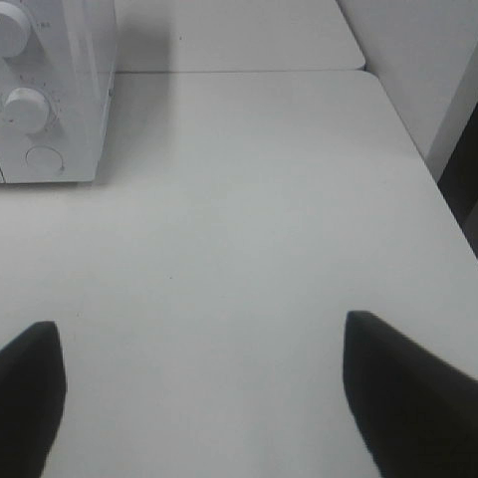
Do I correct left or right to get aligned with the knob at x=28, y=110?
I'd say left.

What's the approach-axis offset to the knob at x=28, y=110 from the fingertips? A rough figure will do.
35 centimeters from the fingertips.

